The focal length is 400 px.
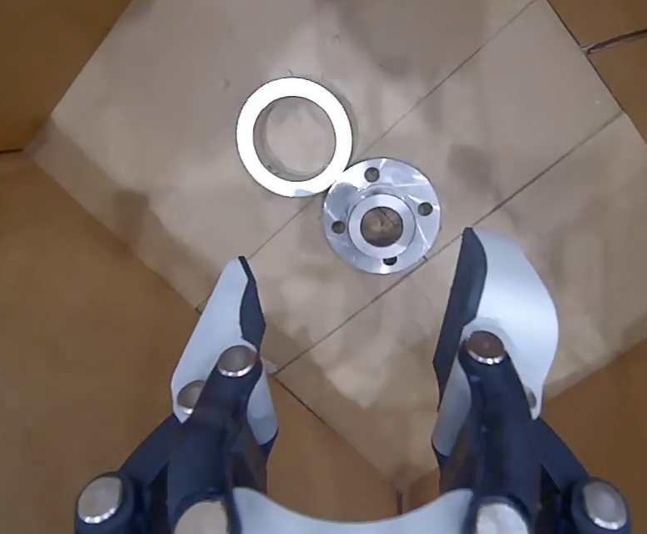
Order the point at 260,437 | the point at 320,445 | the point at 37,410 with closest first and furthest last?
the point at 260,437 → the point at 37,410 → the point at 320,445

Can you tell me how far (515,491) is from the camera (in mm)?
62

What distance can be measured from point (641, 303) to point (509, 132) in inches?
4.67

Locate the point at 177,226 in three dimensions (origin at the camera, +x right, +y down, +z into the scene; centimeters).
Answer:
(-7.5, -1.9, 21.6)

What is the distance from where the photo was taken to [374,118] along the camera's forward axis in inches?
7.21

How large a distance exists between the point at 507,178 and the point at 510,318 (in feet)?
0.40

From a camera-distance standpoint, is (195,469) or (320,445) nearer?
(195,469)

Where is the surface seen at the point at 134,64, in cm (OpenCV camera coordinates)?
(-8.7, -9.1, 18.7)

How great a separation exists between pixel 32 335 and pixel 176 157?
95 millimetres

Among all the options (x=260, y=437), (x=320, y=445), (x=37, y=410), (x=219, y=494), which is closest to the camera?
(x=219, y=494)

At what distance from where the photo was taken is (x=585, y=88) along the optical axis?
0.17 meters

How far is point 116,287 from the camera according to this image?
199 millimetres

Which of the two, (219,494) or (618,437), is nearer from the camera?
(219,494)

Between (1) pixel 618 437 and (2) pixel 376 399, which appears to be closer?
(1) pixel 618 437

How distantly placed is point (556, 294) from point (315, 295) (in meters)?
0.13

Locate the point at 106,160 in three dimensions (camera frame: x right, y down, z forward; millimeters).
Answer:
(-107, -51, 206)

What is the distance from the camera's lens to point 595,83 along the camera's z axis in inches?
6.42

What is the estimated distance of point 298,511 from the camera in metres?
0.20

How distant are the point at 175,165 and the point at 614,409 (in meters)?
0.25

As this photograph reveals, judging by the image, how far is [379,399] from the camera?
0.787 feet

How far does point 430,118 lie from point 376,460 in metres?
0.20

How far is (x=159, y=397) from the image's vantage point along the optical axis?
0.18 meters

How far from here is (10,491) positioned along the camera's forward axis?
4.63 inches
